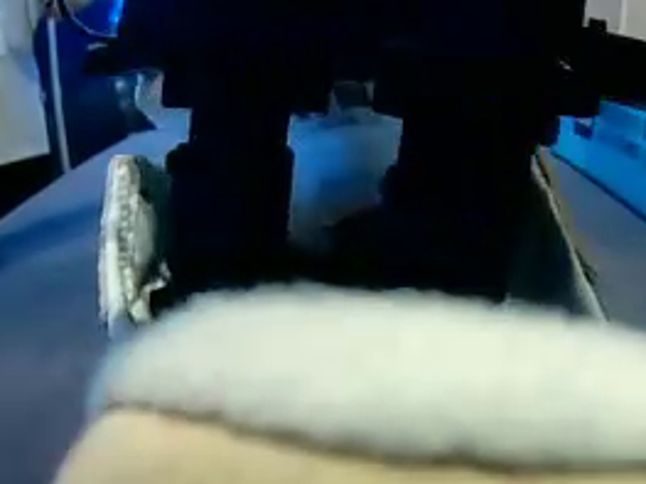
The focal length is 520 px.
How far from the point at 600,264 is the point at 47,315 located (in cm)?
35.1

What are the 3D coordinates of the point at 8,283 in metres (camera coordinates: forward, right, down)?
(0.328, -0.228, 0.015)

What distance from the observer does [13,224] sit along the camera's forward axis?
18.43 inches

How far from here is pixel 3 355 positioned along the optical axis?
240 mm

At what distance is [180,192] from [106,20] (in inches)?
80.11

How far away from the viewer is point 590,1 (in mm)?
1521

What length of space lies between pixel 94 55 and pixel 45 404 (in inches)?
6.20

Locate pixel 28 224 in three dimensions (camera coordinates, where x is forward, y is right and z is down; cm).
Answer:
(45.7, -29.0, -3.5)

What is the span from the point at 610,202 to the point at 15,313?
0.502 meters

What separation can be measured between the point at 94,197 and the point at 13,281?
0.624 feet

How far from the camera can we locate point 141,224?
0.382 feet

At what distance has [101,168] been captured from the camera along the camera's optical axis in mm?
650

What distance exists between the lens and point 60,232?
1.370 ft

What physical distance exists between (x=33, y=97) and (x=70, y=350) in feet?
3.172

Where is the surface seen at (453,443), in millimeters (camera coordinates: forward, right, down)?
(35, 10, 15)

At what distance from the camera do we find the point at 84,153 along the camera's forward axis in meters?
1.957

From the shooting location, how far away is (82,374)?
21.8 cm

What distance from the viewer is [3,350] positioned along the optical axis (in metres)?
0.245
